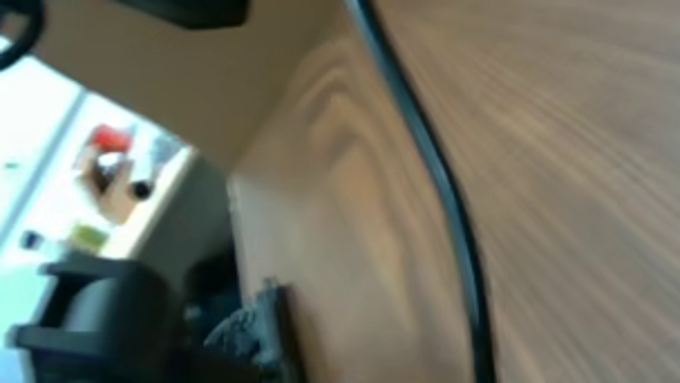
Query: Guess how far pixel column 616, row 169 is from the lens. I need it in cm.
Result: 32.0 cm
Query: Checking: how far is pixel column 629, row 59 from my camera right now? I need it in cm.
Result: 34.5 cm
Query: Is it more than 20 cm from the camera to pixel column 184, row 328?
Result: Yes
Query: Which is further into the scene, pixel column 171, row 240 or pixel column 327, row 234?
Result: Pixel column 171, row 240
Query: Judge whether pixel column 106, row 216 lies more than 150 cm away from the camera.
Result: Yes
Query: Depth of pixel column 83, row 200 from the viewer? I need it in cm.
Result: 210.8 cm
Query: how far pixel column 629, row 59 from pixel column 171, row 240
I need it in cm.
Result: 195.7 cm
